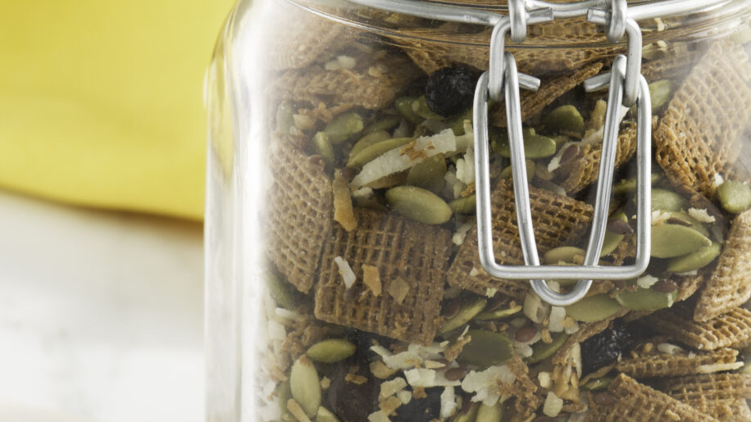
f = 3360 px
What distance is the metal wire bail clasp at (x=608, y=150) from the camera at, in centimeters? I'd estimate 57.2 centimeters.
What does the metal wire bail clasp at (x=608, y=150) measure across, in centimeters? That'd be about 3.0 centimeters.
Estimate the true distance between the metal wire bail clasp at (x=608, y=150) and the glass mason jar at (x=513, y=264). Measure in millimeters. It's about 27 millimeters.
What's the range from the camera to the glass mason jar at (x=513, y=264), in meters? 0.583 meters from the camera.
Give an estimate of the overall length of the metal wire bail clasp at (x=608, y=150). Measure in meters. Roughly 0.052 meters at its longest.
